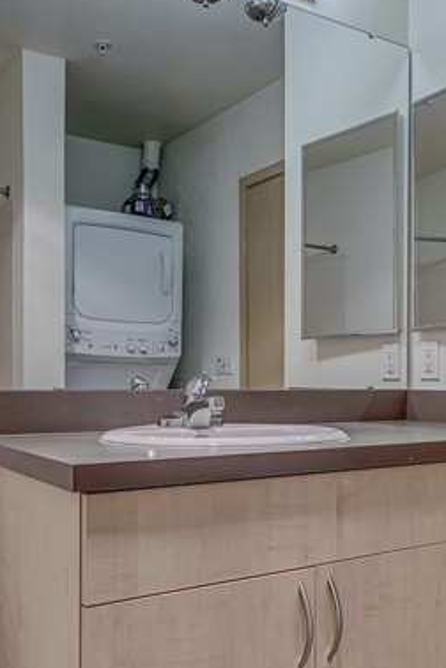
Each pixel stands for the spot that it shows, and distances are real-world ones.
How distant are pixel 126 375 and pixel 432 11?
1.39 metres

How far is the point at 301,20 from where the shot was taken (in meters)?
2.06

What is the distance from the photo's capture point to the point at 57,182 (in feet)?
5.43

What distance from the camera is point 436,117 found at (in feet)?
7.18

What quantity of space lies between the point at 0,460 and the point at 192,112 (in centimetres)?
96

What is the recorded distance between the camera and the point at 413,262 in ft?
7.29

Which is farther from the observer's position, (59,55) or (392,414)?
(392,414)

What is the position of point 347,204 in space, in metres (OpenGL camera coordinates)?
(0.34, 0.35, -2.15)

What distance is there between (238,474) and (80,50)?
1057 millimetres

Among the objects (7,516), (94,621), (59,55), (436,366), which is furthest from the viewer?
(436,366)

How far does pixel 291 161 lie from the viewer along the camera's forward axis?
6.65ft

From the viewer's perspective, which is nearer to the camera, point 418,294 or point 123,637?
point 123,637

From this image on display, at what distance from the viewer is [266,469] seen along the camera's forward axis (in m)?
1.18

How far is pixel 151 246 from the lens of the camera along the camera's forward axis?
1790mm

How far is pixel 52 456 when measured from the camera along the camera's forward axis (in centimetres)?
111

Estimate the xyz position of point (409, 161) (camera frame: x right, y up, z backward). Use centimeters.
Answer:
(54, 49, -225)

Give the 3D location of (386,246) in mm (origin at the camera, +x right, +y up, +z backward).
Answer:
(467, 242, -2216)

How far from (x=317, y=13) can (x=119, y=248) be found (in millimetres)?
889

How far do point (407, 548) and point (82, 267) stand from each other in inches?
35.3

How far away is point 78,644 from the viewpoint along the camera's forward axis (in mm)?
1009

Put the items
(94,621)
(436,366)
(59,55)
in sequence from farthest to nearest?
(436,366)
(59,55)
(94,621)

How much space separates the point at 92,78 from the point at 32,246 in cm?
41

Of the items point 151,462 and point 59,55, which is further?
point 59,55
